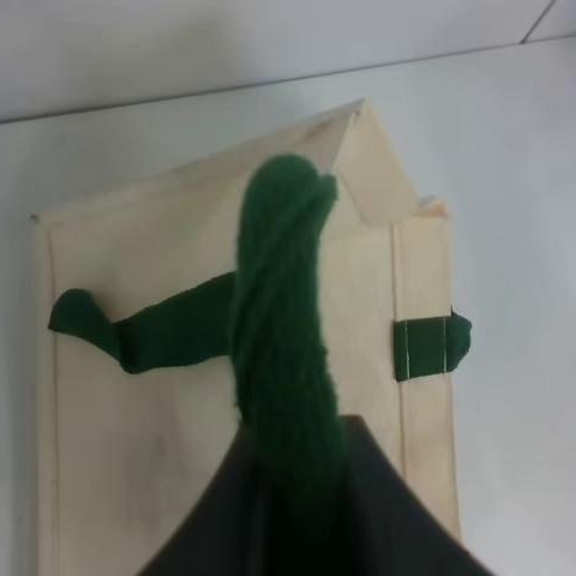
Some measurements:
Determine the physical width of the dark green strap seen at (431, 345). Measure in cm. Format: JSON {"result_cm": 3.6}
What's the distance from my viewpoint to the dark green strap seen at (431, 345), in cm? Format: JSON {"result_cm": 49.7}
